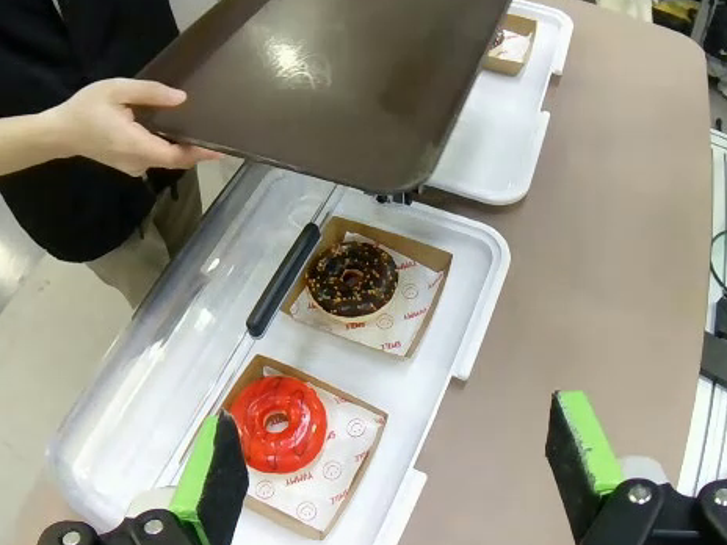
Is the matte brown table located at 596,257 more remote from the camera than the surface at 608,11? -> No.
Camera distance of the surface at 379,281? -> Around 23.5 inches.
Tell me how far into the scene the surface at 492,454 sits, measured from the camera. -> Around 20.6 inches.
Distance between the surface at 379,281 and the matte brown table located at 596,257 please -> Around 11.2 inches.
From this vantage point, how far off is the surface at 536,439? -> Around 21.1 inches.
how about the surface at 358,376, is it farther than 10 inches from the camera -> Yes.
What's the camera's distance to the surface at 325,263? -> Around 24.0 inches.
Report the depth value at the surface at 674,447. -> Around 20.7 inches.
